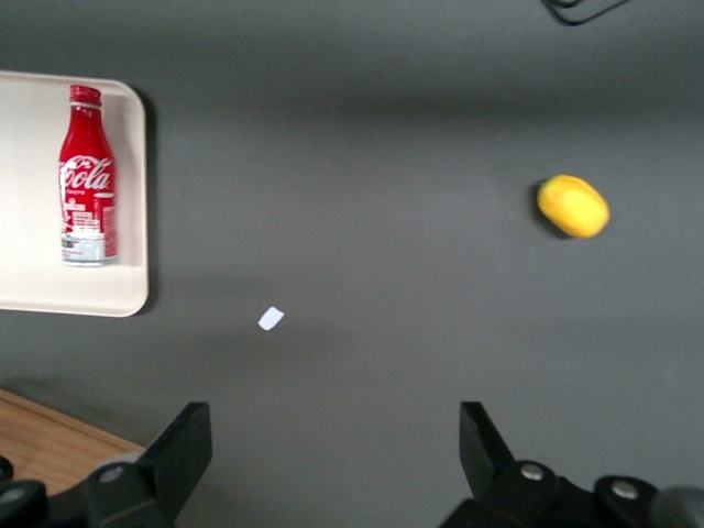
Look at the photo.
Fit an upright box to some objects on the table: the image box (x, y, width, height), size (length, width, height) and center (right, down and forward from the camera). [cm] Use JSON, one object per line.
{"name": "yellow lemon", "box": [537, 175, 72, 63], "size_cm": [7.7, 5.4, 5.0], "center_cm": [24.1, -6.5, 47.4]}

